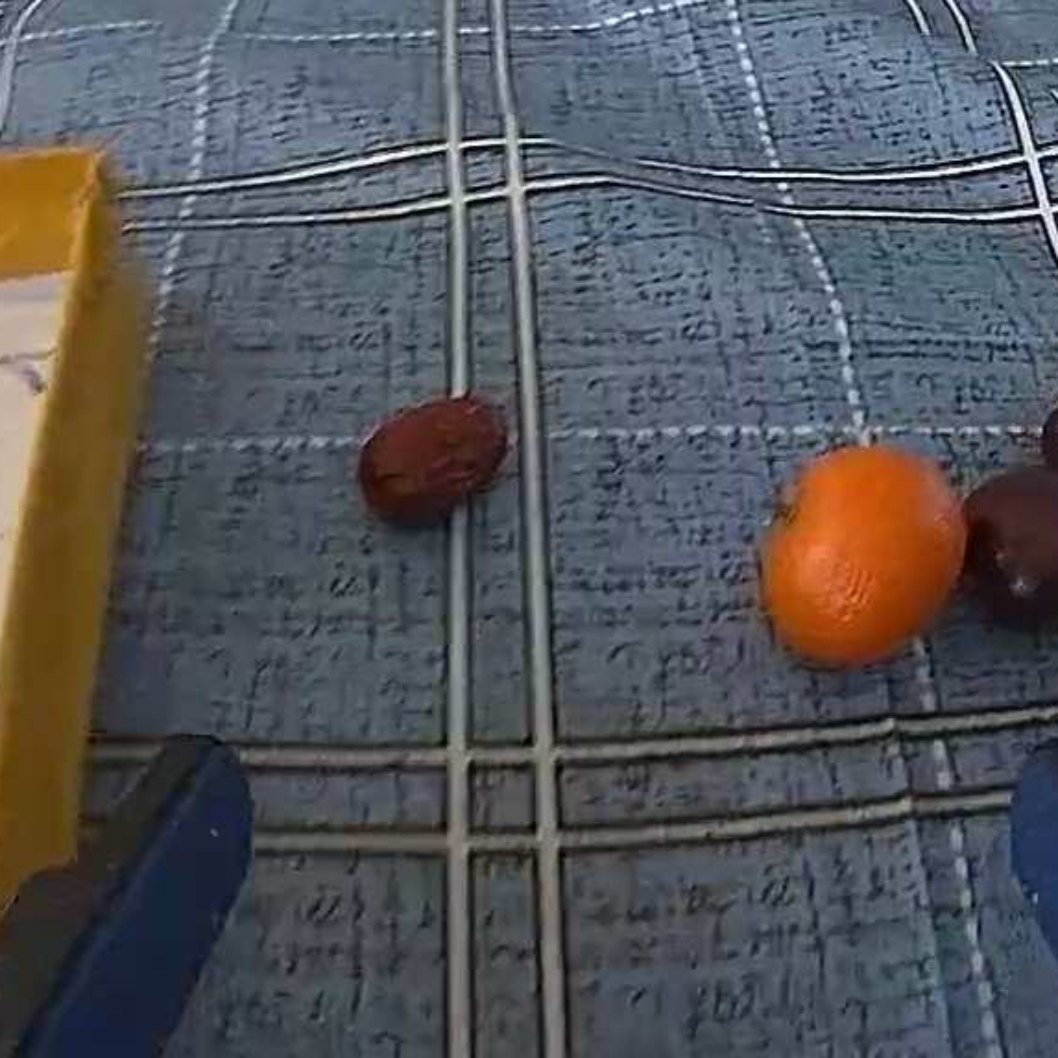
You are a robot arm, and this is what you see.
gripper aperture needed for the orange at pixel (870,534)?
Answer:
approx. 0.031 m
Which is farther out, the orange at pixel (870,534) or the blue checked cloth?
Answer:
the blue checked cloth
